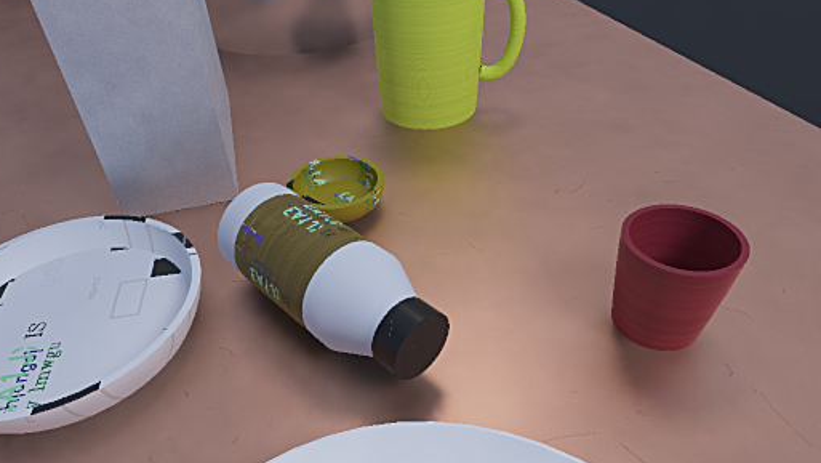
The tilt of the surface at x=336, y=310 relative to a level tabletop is 59°.
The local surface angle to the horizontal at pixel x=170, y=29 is 90°.
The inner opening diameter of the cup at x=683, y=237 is 4.0 cm.
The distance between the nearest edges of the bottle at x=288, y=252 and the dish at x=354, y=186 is 1.1 cm.
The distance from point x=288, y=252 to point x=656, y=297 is 14.6 cm.
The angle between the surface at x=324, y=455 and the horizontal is 44°.
